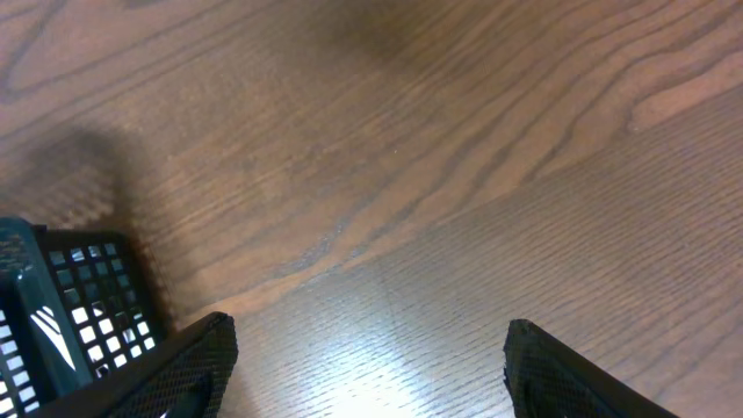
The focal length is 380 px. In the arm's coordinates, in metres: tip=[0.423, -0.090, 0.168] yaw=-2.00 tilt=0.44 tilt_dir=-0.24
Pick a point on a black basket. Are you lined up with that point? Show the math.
Black basket: pixel (81, 324)
Where the gripper would land: (391, 256)
Error right in the image: about -0.176 m
Error up in the image: about -0.033 m
Image right, in the arm's axes = (cos(yaw), sin(yaw)) = (cos(-2.00), sin(-2.00)) = (-0.416, -0.909)
Image up, in the arm's axes = (-sin(yaw), cos(yaw)) = (0.909, -0.416)
Move = error right * image right + error up * image up = -0.176 * (-0.416, -0.909) + (-0.033) * (0.909, -0.416) = (0.043, 0.174) m
New position = tip + move = (0.423, -0.090) + (0.043, 0.174) = (0.466, 0.084) m
Length of the move = sqrt(0.043^2 + 0.174^2) = 0.179 m
Lined up (within 0.02 m)? 0.179 >= 0.02, so no
